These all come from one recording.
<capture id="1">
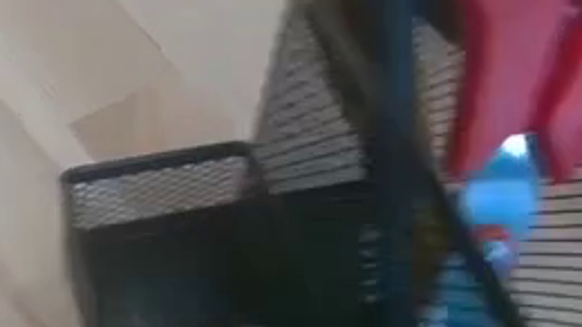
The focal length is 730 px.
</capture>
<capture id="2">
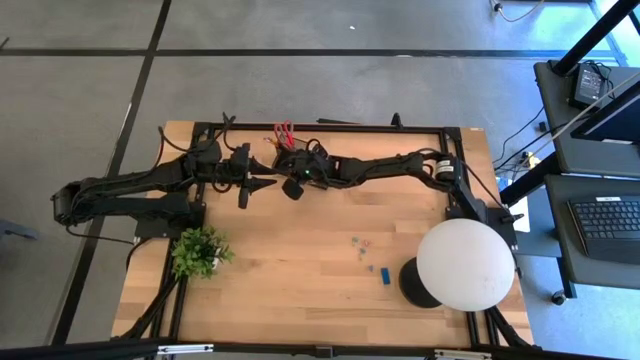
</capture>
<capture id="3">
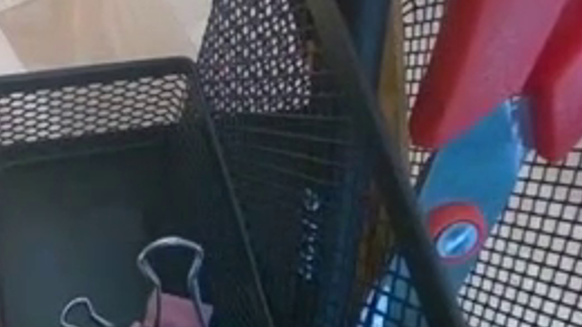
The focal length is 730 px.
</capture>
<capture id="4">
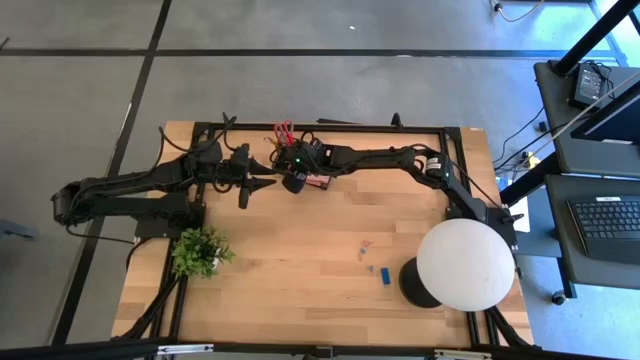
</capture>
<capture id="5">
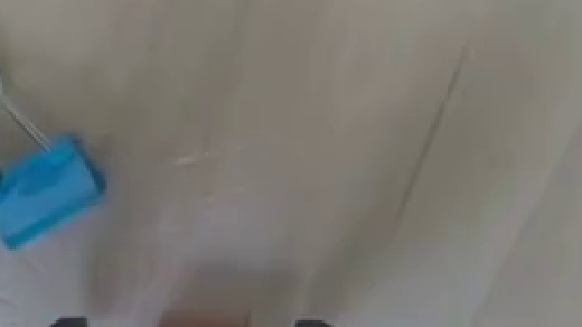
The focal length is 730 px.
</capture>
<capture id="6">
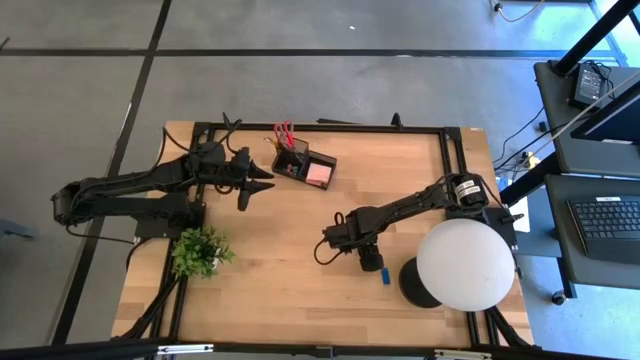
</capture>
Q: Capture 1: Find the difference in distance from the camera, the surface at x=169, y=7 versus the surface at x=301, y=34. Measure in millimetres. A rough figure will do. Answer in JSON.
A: {"answer_mm": 122}
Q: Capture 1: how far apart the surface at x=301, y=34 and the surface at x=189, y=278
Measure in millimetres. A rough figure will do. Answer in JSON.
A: {"answer_mm": 81}
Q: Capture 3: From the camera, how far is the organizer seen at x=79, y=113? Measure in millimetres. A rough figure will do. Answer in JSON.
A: {"answer_mm": 174}
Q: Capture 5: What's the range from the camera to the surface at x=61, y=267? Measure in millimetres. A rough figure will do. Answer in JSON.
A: {"answer_mm": 102}
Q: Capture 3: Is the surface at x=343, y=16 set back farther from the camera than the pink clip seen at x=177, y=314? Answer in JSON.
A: {"answer": false}
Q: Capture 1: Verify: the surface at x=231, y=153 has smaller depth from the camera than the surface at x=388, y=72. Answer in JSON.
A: {"answer": false}
